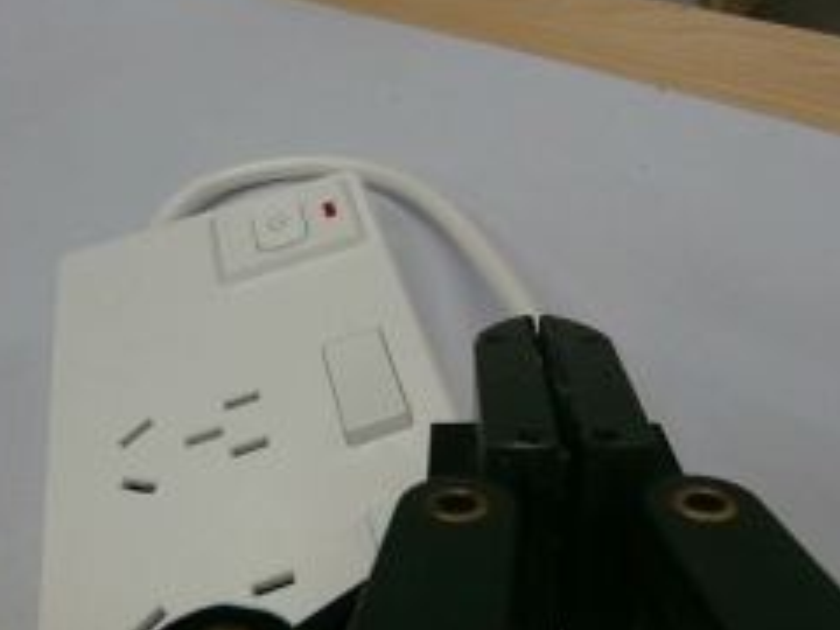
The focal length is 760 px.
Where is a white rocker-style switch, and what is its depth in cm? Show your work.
Pixel: (365, 386)
Edges: (334, 395), (394, 375)
Span in the image = sqrt((394 - 334)^2 + (395 - 375)^2) = 63 px
Real span ≈ 1.3 cm
Depth = focal length * real span / span in the image = 760 * 1.3 / 63 = 15.7 cm
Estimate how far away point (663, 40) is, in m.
0.326
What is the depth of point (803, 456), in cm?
16.8
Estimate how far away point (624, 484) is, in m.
0.077
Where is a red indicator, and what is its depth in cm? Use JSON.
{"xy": [330, 208], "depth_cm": 20.1}
